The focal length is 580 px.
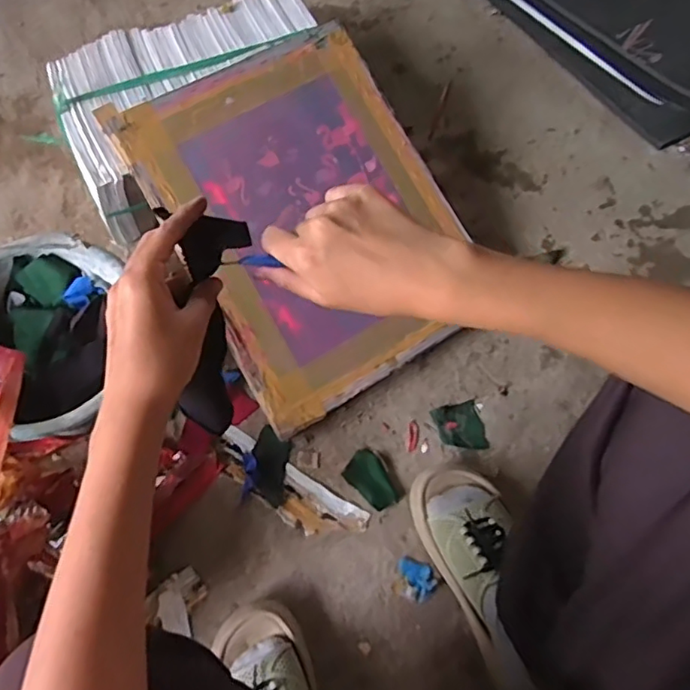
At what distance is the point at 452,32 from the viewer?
1.040 meters

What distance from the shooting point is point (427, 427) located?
0.759 metres

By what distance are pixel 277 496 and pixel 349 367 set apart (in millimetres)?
179

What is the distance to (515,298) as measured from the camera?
318 millimetres

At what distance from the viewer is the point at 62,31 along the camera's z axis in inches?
40.17

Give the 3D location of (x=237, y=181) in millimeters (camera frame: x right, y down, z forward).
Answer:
(-138, -209, 711)

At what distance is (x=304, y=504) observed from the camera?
70.7 centimetres

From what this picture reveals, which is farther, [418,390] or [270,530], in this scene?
[418,390]

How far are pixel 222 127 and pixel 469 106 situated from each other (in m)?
0.495

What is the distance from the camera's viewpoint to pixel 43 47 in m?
0.997

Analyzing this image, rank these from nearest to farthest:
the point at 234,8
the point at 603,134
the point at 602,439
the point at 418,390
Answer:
the point at 602,439 < the point at 418,390 < the point at 234,8 < the point at 603,134

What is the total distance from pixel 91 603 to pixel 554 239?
788 millimetres

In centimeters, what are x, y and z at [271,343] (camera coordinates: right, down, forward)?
(-9.4, -0.5, 72.5)

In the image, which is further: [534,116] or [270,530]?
[534,116]

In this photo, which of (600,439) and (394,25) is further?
(394,25)

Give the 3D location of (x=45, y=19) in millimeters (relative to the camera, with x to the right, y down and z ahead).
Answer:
(-588, -639, 1029)

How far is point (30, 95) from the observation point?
0.946 m

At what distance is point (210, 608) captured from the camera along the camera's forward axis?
66.5cm

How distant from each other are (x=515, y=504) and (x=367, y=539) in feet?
0.559

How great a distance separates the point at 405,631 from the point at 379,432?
0.704 ft

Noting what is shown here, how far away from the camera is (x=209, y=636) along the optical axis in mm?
651

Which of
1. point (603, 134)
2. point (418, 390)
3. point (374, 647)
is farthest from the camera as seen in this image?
point (603, 134)

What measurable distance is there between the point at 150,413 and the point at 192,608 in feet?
1.440
